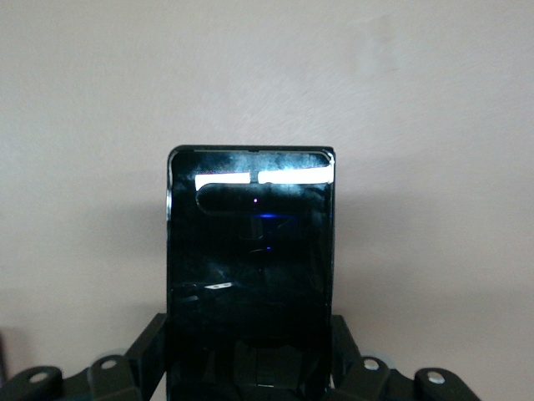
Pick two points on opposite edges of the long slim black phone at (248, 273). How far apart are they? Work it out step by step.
True size ≈ 6.8 cm
Opposite edges: (168, 273), (332, 273)
Apparent size = 332 - 168 = 164 px
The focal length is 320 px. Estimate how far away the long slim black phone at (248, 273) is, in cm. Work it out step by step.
Depth = focal length · true size / apparent size = 320 · 6.8 / 164 = 13.3 cm
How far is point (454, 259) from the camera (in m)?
0.183
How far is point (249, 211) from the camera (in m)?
0.130
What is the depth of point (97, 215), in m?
0.187
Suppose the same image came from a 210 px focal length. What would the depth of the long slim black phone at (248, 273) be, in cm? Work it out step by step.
Depth = focal length · true size / apparent size = 210 · 6.8 / 164 = 8.7 cm
